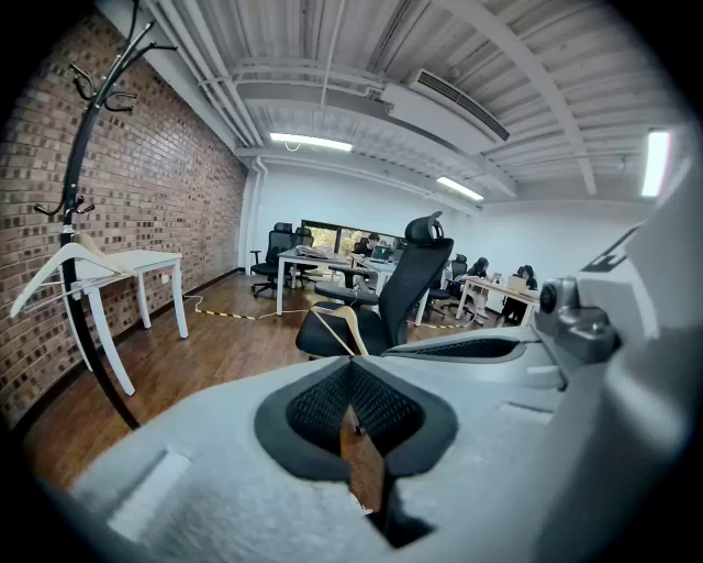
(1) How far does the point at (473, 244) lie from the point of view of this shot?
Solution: around 12.8 feet
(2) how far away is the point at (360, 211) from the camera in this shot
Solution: around 12.6 feet
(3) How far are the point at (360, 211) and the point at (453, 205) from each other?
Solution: around 8.0 feet
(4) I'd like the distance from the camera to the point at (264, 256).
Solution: around 11.7 feet
